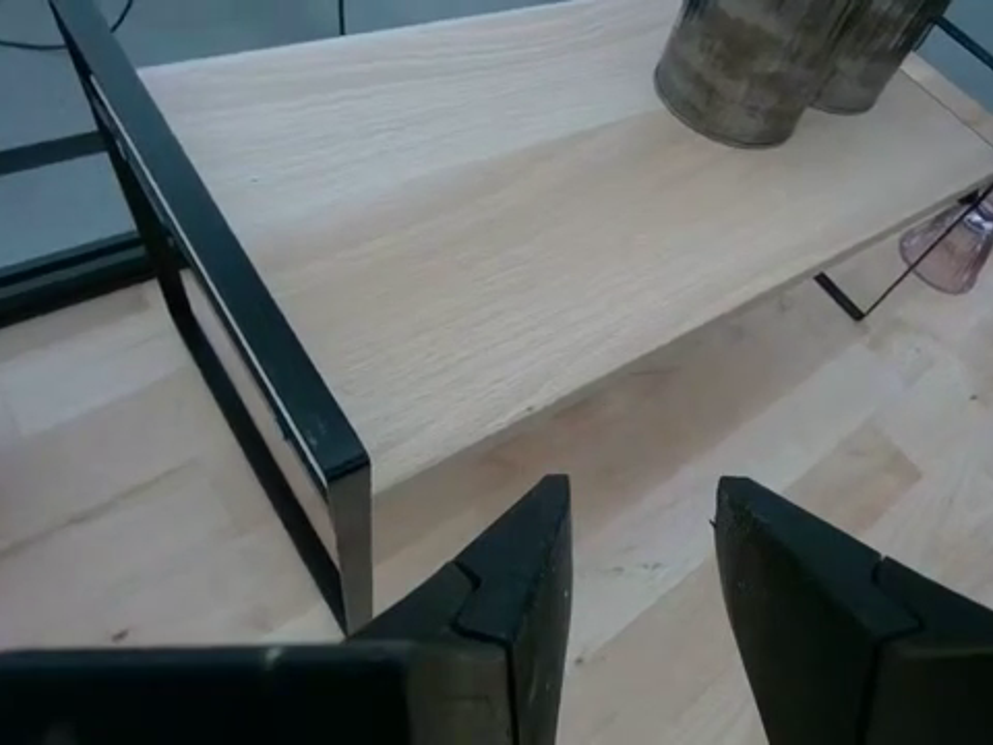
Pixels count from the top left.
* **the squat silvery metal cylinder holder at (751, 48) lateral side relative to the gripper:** right
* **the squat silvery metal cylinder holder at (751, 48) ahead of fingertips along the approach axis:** 0.215 m
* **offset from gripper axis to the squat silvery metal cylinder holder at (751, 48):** right: 0.063 m, up: 0.091 m
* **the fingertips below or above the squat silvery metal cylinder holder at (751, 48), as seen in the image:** below
